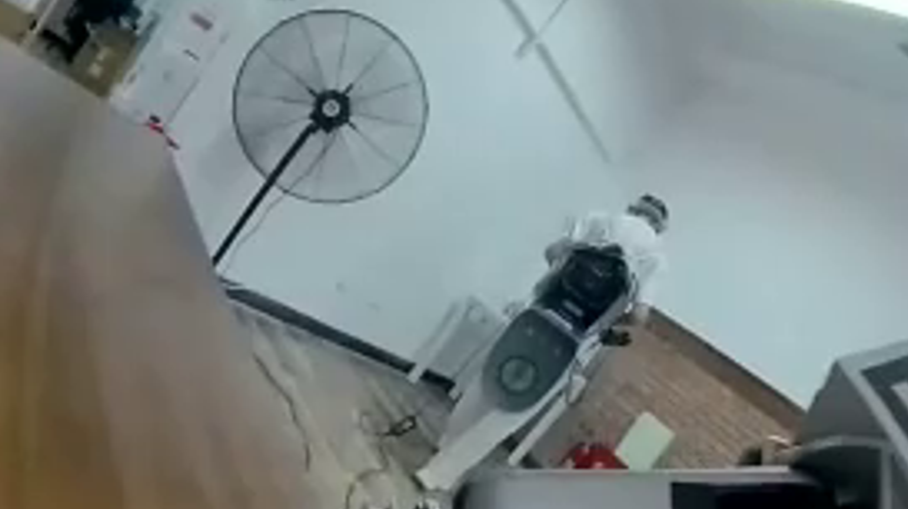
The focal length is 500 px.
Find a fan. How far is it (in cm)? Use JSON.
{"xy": [327, 94], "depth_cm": 192.4}
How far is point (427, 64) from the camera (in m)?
2.40
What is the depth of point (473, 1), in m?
2.35
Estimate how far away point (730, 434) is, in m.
2.77
